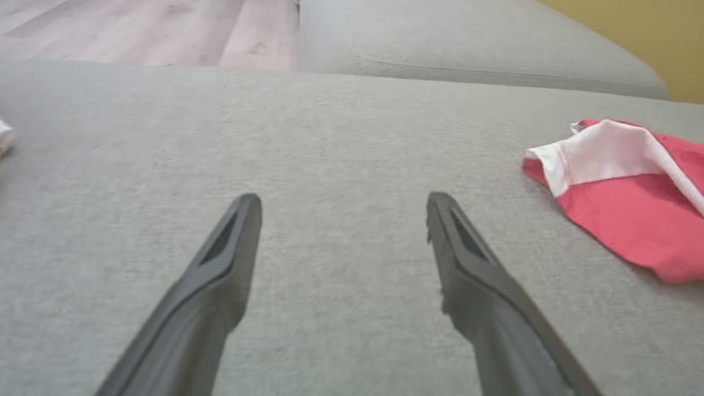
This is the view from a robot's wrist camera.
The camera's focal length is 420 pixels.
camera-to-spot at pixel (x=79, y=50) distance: 1270mm
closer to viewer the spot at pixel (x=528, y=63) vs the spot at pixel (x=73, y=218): the spot at pixel (x=73, y=218)
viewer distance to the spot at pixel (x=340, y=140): 273mm
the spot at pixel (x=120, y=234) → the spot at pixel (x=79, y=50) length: 1409mm
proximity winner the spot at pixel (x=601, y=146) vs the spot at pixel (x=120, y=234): the spot at pixel (x=120, y=234)
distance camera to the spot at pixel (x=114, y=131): 255mm
